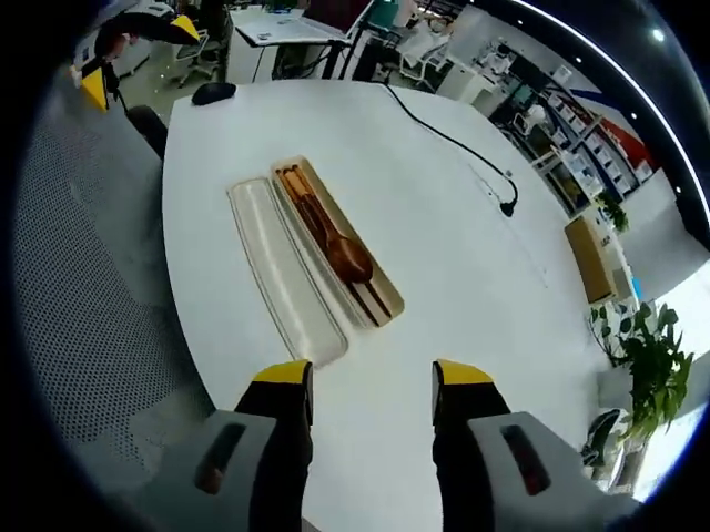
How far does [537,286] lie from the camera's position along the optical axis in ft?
1.267

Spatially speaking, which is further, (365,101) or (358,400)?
(365,101)

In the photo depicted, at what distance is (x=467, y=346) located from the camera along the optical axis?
0.882 feet

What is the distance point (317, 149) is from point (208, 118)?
0.240 metres

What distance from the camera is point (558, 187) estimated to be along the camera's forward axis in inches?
133.87

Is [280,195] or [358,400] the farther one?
[280,195]

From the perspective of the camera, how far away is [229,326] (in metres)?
0.192

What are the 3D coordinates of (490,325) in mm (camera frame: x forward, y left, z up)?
(298, -180, -95)

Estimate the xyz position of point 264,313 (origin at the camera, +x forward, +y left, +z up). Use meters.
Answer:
(0.210, 0.100, -0.052)

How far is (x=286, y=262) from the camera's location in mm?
243

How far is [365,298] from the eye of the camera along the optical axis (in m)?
0.243

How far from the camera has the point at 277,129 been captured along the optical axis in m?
0.341

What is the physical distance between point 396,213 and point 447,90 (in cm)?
376.5

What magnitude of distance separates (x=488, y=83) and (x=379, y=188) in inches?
161.87

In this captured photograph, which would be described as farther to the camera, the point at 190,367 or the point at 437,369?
the point at 190,367

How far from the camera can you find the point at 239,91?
14.60 inches

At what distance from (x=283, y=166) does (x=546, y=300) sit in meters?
0.539

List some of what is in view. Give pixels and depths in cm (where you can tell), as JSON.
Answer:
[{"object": "open wooden cutlery case", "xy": [366, 283], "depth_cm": 25.1}, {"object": "grey mesh chair", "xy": [100, 288]}, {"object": "mouse", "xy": [213, 94], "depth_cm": 31.8}, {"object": "round white table", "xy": [466, 288], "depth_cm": 31.2}, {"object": "dark wooden spoon", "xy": [346, 256], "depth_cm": 24.5}, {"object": "black cable", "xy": [444, 133]}]
